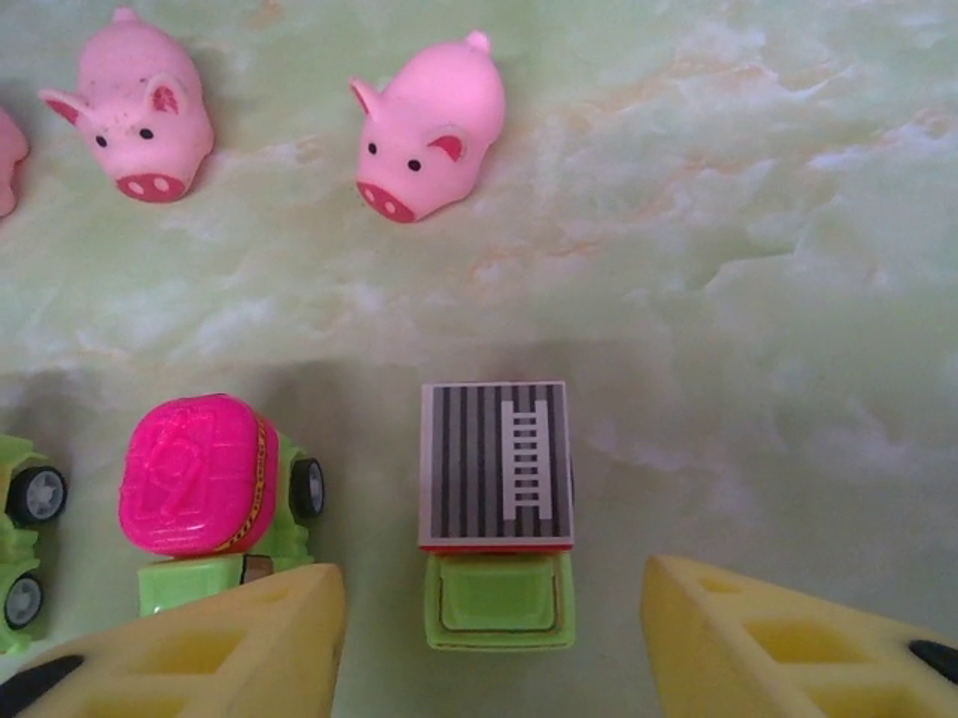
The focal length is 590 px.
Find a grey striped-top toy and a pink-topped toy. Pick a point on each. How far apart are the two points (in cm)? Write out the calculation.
Grey striped-top toy: pixel (496, 480), depth ≈ 9.9 cm
Pink-topped toy: pixel (195, 480), depth ≈ 10.3 cm
Difference in the image plane ≈ 5.3 cm
Depth difference = 10.3 − 9.9 = 0.4 cm
Total distance = √(difference in the image plane² + depth difference²) = √(5.3² + 0.4²) = 5.3 cm
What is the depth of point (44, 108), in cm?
17.8
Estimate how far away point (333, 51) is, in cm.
17.9
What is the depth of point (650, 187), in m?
0.158
